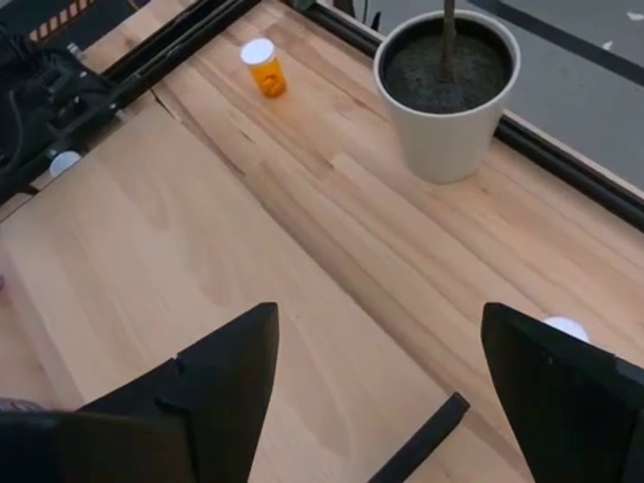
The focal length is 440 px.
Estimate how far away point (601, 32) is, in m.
1.628
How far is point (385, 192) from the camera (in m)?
0.516
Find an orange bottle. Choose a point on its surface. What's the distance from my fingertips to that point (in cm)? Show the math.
Where the fingertips would meet: at (384, 319), depth: about 10.9 cm
Orange bottle: at (259, 59), depth: about 55.5 cm
Forward = object depth - fingertip depth = 55.5 - 10.9 = 44.6 cm
Right of the fingertips: about -11.6 cm
Down from the fingertips: about -25.4 cm
Straight-line distance = sqrt(forward^2 + right^2 + down^2) = sqrt(44.6^2 + (-11.6)^2 + (-25.4)^2) = 52.6 cm
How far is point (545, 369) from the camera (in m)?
0.080
